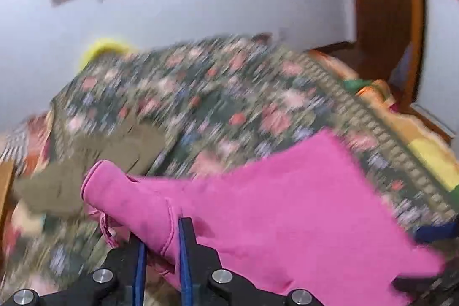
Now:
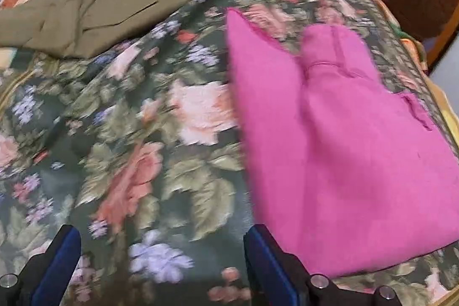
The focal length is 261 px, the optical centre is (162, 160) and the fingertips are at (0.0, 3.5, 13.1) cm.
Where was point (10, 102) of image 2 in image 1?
[47, 259]
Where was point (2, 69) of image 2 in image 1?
[37, 234]
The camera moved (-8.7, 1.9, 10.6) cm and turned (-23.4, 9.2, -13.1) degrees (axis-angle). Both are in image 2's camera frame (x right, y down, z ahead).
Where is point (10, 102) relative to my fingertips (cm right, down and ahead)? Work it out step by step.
Match in image 1: (47, 259)
Lens distortion: noticeable, but triangulation still works here
Corrected for the turn = (47, 259) rotated by (23.4, -9.2, 13.1) degrees = (-9, 118)
Shift in x = -9 − 10 = -19 px
Pixels from centre = -9 − 162 = -171 px
Depth = (focal length × move right − pixels from centre × move ahead) / shift = (261 × (-8.7) − (-171) × 10.6) / (-19) = (-2270.7 − (-1812.6)) / (-19) = -458.1 / (-19) = 24.1 cm
Right of the camera ≈ -16.3 cm
Down from the camera ≈ -6.3 cm
Offset = (right, down, depth) − fingertips = (-16.3, -6.3, 24.1) − (0.0, 3.5, 13.1) = (-16.3, -9.8, 11.0) cm
Between the fingers? no
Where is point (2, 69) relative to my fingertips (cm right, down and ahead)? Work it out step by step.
Match in image 1: (37, 234)
Lens distortion: too large to triangulate
Estimated depth ≈ 23.6 cm
Right of the camera ≈ -17.7 cm
Down from the camera ≈ -10.1 cm
Offset = (right, down, depth) − fingertips = (-17.7, -10.1, 23.6) − (0.0, 3.5, 13.1) = (-17.7, -13.6, 10.5) cm
Between the fingers? no
